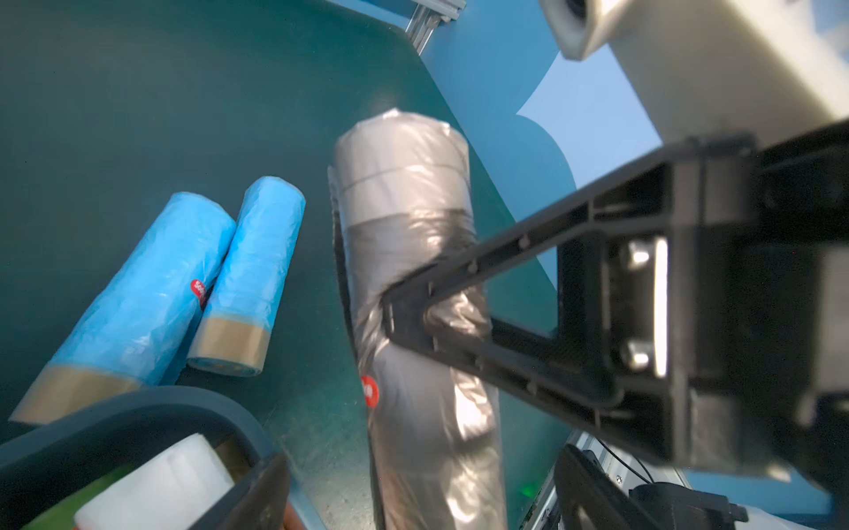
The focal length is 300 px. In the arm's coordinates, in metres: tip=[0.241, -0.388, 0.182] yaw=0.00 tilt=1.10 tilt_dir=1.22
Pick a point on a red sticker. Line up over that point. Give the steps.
Red sticker: pixel (369, 387)
Where the gripper would land: (418, 451)
Offset right in the image ≈ -0.016 m
Offset up in the image ≈ 0.018 m
Image right, in the arm's axes = (cos(yaw), sin(yaw)) = (cos(0.00), sin(0.00)) = (1.000, 0.000)
Image up, in the arm's axes = (-sin(yaw), cos(yaw)) = (0.000, 1.000)
Move = offset right * image right + offset up * image up = -0.016 * (1.000, 0.000) + 0.018 * (0.000, 1.000) = (-0.016, 0.018) m
Goal = tip + move = (0.241, -0.388) + (-0.016, 0.018) = (0.225, -0.370) m
Length of the move = sqrt((-0.016)^2 + 0.018^2) = 0.024 m
Lined up to begin with (within 0.02 m)? 0.024 >= 0.02, so no
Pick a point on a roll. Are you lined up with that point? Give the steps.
Roll: pixel (228, 350)
Where the gripper would land: (418, 451)
Offset right in the image ≈ -0.059 m
Offset up in the image ≈ 0.055 m
Image right, in the arm's axes = (cos(yaw), sin(yaw)) = (cos(0.00), sin(0.00)) = (1.000, 0.000)
Image up, in the arm's axes = (-sin(yaw), cos(yaw)) = (0.000, 1.000)
Move = offset right * image right + offset up * image up = -0.059 * (1.000, 0.000) + 0.055 * (0.000, 1.000) = (-0.059, 0.055) m
Goal = tip + move = (0.241, -0.388) + (-0.059, 0.055) = (0.182, -0.333) m
Length of the move = sqrt((-0.059)^2 + 0.055^2) = 0.081 m
Lined up (within 0.02 m)? 0.081 >= 0.02, so no
